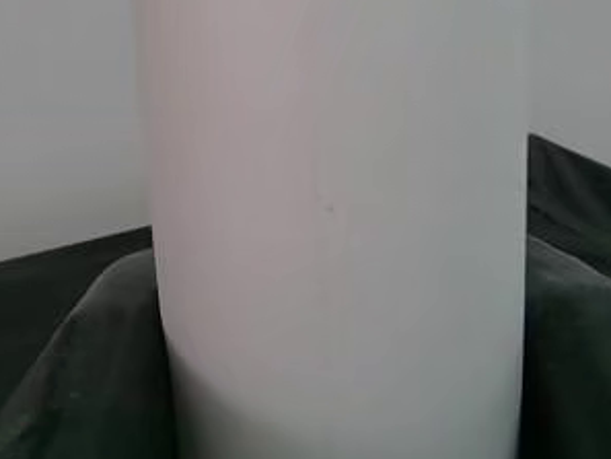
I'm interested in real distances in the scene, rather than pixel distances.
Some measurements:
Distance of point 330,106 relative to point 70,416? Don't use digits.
Three centimetres.
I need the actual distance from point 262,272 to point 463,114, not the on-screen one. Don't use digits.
Two centimetres.
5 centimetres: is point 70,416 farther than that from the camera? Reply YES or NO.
YES.
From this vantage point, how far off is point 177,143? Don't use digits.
Seven centimetres.
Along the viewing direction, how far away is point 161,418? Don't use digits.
Seven centimetres.
